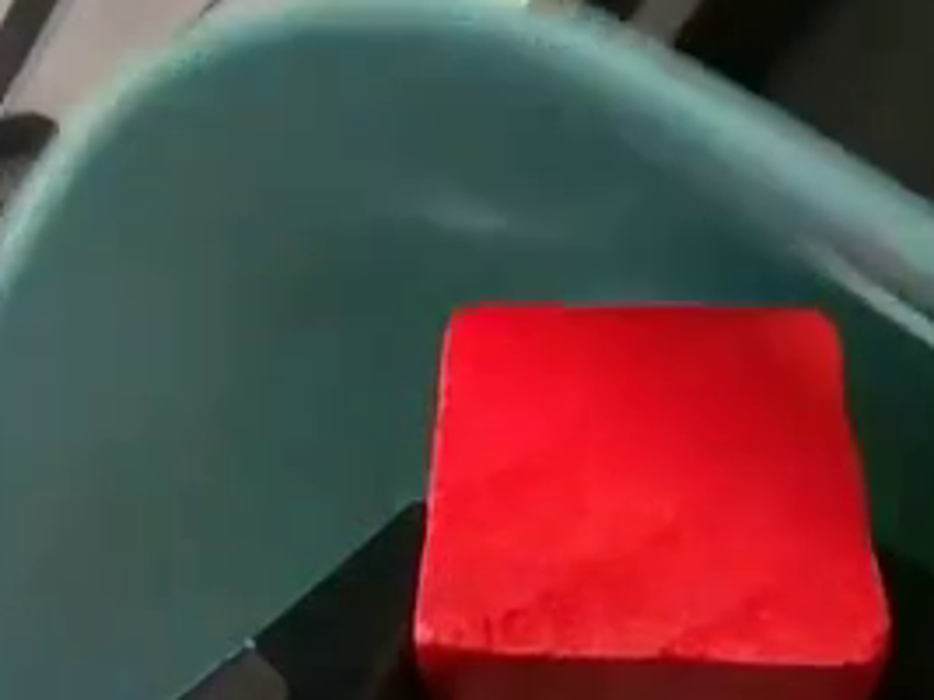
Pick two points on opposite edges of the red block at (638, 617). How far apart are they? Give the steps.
True size ≈ 3.0 cm
Edges: (414, 617), (890, 617)
Size in the image = 890 - 414 = 476 px
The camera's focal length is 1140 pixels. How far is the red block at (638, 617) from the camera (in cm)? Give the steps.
Depth = focal length * true size / size in the image = 1140 * 3.0 / 476 = 7.2 cm
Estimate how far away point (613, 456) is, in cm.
8.0
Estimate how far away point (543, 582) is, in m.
0.074
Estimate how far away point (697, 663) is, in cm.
7.1
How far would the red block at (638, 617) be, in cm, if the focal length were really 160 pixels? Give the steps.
Depth = focal length * true size / size in the image = 160 * 3.0 / 476 = 1.0 cm
